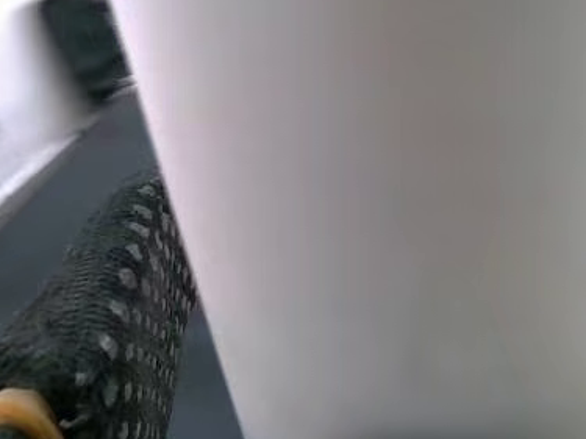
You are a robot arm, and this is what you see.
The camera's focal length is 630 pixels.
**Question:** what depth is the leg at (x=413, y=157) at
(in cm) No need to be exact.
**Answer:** 5 centimeters

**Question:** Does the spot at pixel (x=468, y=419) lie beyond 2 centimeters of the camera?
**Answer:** Yep

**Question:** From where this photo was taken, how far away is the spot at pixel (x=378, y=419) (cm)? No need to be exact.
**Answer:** 6 centimeters

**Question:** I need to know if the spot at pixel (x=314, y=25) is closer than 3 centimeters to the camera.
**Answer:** Nope

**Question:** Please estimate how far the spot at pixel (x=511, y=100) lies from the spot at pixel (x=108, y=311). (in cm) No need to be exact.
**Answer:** 4 centimeters

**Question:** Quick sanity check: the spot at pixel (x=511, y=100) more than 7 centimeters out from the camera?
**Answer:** Nope

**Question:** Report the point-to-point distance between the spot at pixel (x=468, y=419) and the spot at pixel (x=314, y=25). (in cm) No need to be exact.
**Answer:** 4 centimeters

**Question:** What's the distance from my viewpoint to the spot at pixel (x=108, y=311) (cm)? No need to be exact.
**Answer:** 6 centimeters

